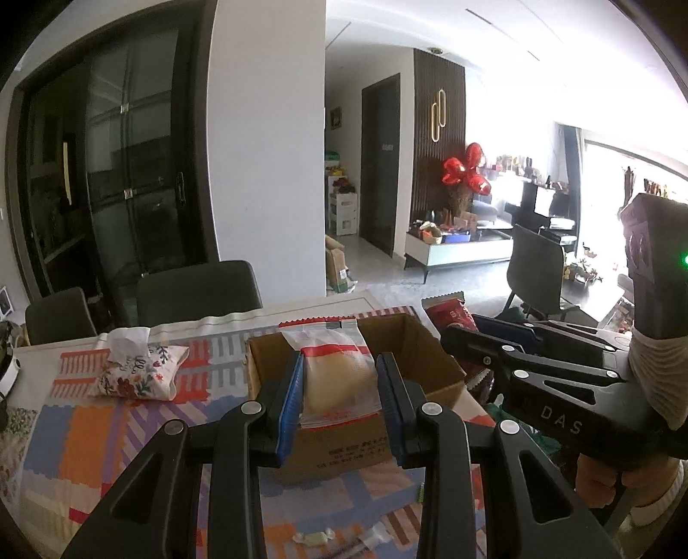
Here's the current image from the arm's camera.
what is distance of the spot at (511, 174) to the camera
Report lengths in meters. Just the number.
2.490
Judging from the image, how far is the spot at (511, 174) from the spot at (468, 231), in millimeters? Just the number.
1164
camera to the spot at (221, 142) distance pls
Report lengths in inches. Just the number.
39.9
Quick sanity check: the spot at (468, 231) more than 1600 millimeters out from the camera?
yep
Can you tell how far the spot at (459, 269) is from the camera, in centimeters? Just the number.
266.2
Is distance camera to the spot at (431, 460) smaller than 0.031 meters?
nope
